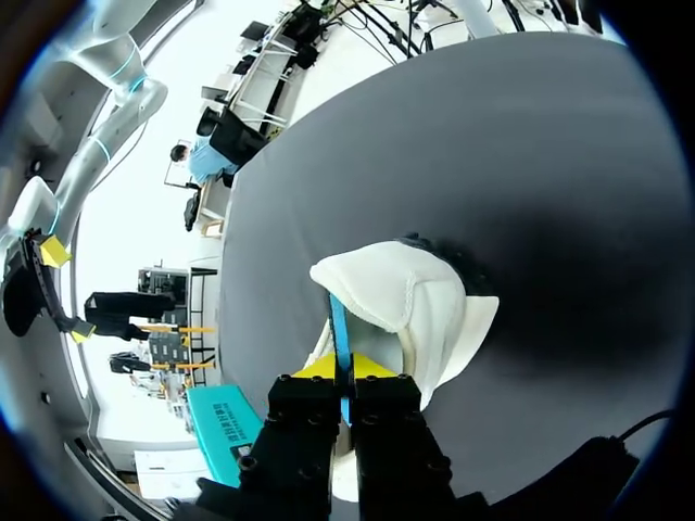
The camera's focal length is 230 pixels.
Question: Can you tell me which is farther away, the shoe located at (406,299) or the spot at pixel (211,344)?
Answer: spot at pixel (211,344)

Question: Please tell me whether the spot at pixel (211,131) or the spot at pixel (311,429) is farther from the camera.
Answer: spot at pixel (211,131)

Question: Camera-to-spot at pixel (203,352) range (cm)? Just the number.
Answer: 263.1

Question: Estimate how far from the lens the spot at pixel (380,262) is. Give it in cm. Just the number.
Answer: 10.2

